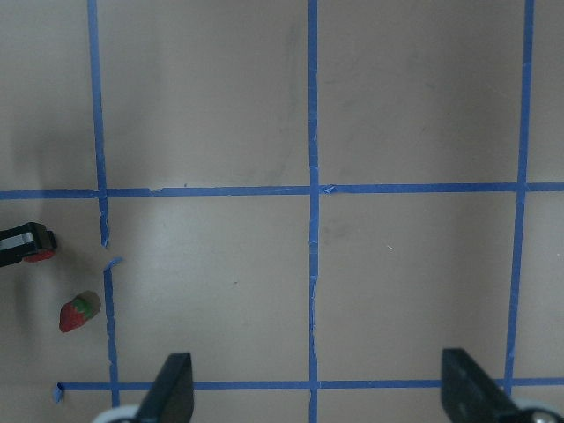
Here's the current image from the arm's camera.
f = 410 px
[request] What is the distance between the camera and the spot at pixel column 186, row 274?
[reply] 48.1 cm.
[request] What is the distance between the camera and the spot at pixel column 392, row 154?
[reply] 46.3 cm.
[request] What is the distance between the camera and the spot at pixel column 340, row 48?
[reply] 44.9 cm.
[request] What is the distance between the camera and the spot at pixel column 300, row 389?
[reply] 49.7 cm.
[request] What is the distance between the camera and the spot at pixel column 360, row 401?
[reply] 49.8 cm.
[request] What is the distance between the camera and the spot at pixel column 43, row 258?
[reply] 46.9 cm.
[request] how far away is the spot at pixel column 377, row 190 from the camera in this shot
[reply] 46.8 cm.
